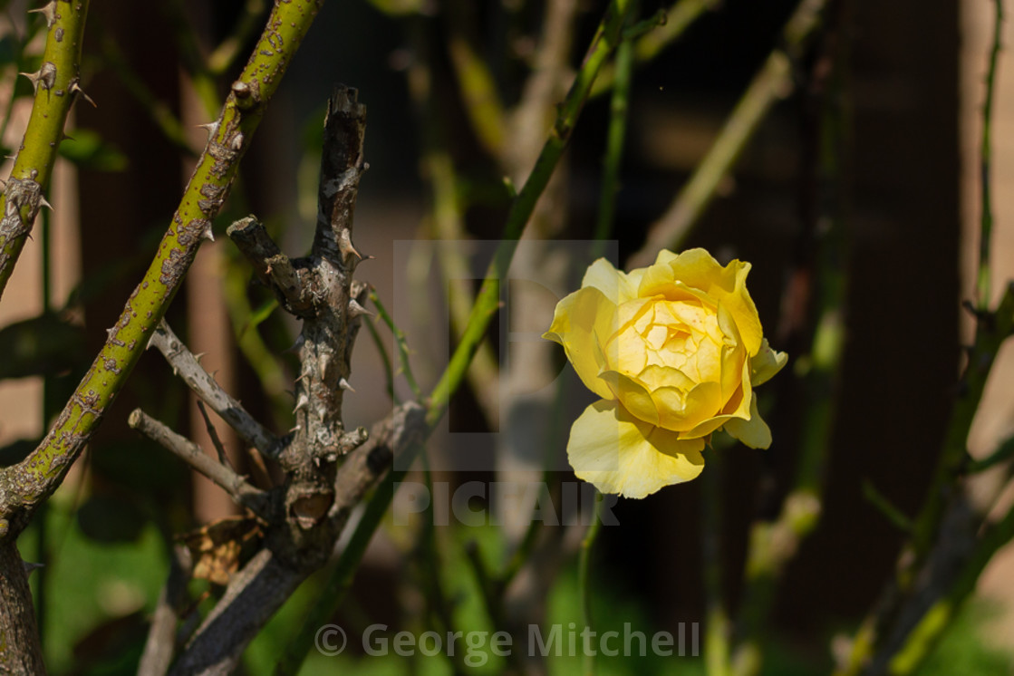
Operator: How far is the outer petal of rose at (629, 452) from me, looking through this camera (cm)? No need to be exact.
Robot: 39 cm
Operator: Please, the length of the outer petal of rose at (629, 452) (cm)? No need to be exact.
Robot: 4 cm
Operator: Find the distance between the gray weathered twig at (212, 391) and the camera. (in cm) No need to be exact.
Robot: 41 cm
